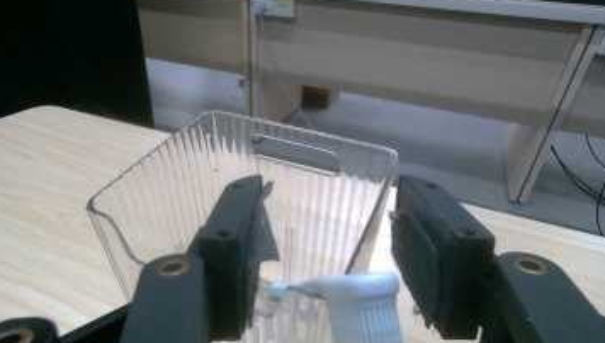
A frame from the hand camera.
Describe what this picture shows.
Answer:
A black robot gripper is above a light wooden table with a clear plastic bin and a pale brush head between its fingers, with desks and cables in the background.
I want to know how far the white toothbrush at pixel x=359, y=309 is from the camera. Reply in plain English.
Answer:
Maybe 5.4 cm.
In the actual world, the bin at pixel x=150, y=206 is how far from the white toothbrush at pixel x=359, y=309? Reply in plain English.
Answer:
About 15.5 cm apart.
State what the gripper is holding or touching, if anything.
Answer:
A pale brush, which looks like a toothbrush, is between the gripper's fingers, but it isn't clear whether they are touching it.
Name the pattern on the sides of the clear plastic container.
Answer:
Vertical ribs
